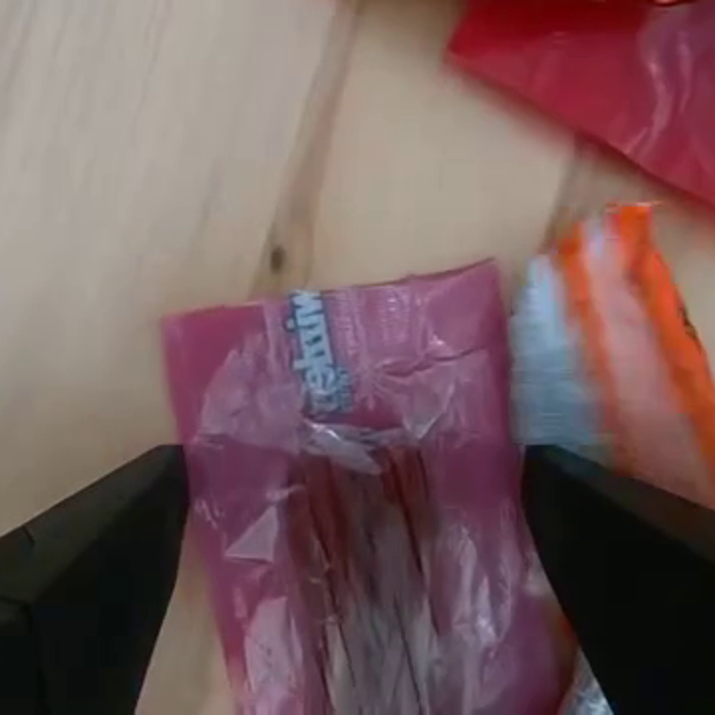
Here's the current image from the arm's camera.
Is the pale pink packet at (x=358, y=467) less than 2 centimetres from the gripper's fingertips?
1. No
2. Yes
2.
